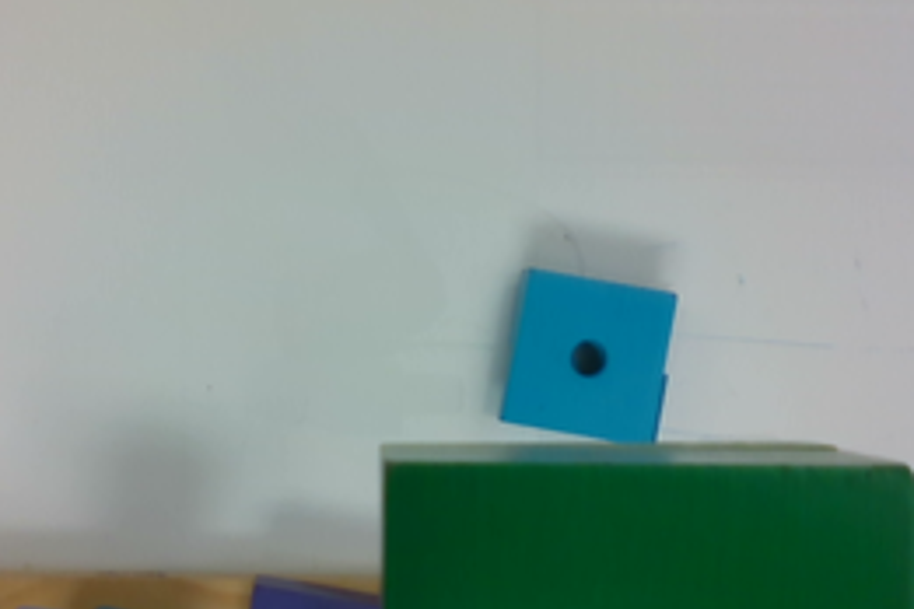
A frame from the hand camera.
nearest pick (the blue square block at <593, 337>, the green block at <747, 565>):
the green block
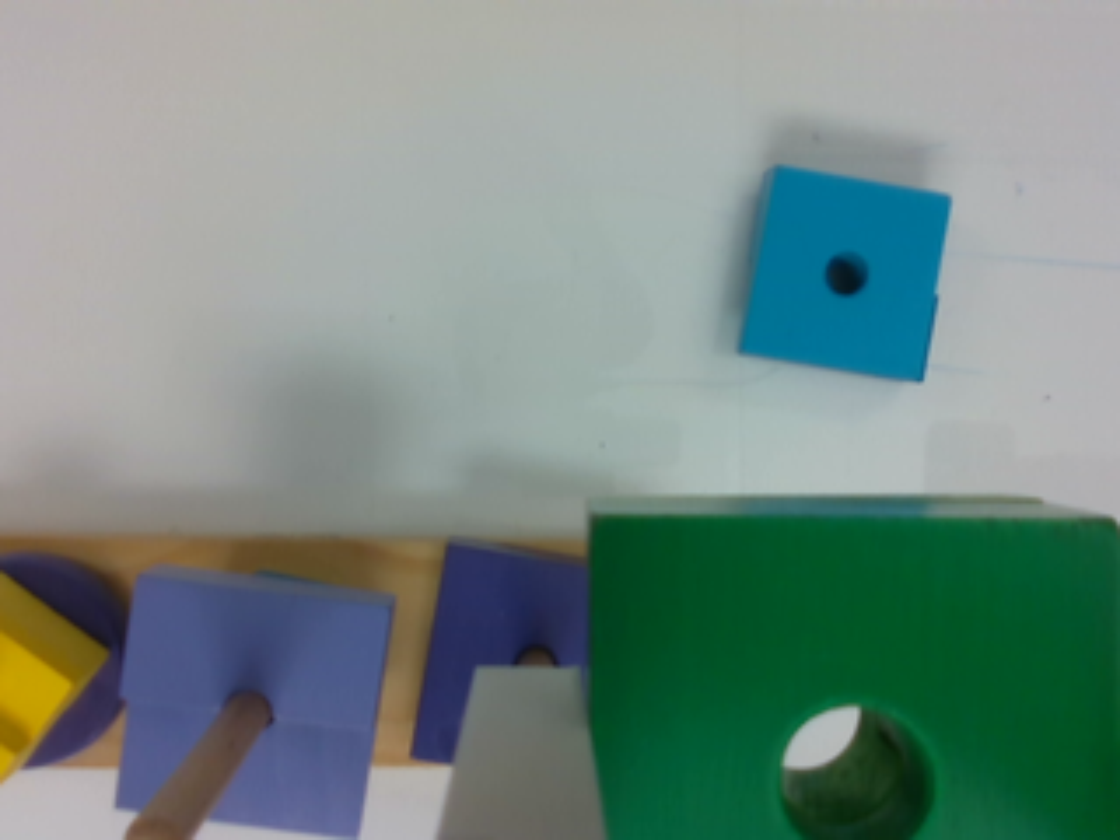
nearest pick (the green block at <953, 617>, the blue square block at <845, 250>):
the green block
